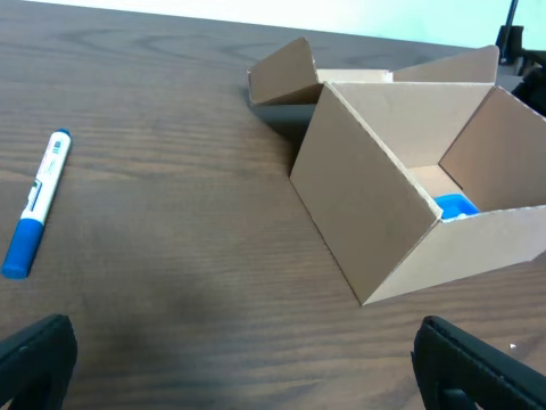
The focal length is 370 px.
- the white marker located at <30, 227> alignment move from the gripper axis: Left 0.138 metres; down 0.047 metres
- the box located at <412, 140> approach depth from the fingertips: 0.291 metres
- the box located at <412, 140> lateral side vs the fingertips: Right
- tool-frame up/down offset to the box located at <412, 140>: Down 0.032 metres
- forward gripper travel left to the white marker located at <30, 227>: 0.140 metres
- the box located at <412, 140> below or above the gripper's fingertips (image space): Above
